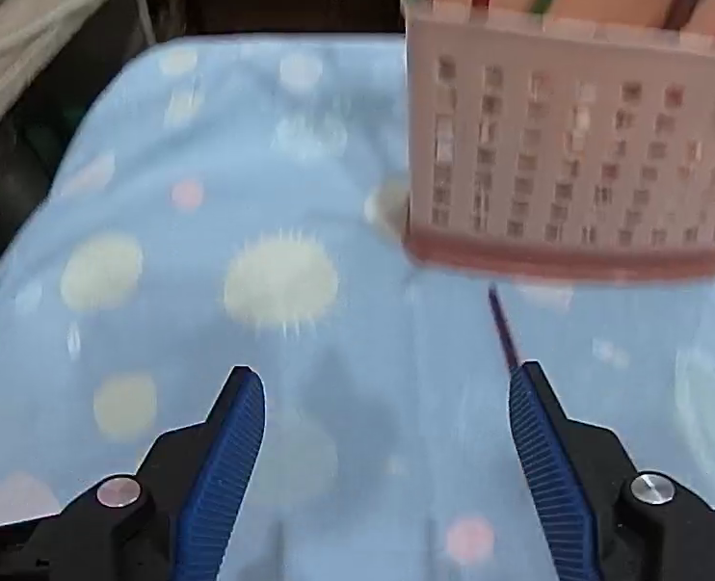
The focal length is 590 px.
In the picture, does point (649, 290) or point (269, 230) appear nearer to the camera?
point (649, 290)

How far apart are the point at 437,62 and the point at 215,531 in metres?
0.194

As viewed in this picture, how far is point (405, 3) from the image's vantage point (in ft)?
0.684

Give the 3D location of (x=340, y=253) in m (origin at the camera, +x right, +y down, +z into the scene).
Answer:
(-0.009, -0.020, 0.324)

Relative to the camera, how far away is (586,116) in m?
0.225

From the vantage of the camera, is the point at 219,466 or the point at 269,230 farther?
the point at 269,230

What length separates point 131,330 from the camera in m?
0.297

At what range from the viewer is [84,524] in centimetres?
7.4

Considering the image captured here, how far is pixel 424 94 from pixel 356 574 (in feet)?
0.658

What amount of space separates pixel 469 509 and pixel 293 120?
27.4 cm

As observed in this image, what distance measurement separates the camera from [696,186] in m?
0.244

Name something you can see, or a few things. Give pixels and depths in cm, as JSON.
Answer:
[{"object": "blue dotted tablecloth", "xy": [210, 213], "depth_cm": 34.4}, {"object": "dark red chopstick", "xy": [504, 333], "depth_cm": 28.6}, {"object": "pink slotted utensil holder", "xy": [576, 145], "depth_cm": 23.8}]

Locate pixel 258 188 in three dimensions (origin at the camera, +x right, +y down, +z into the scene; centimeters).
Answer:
(-6.1, -6.2, 35.6)

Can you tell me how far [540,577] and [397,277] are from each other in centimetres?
16.7

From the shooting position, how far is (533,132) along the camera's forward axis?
0.239m

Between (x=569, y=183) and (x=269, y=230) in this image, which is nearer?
(x=569, y=183)

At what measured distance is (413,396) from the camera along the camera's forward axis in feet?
0.887

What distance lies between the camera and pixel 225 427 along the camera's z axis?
104 mm
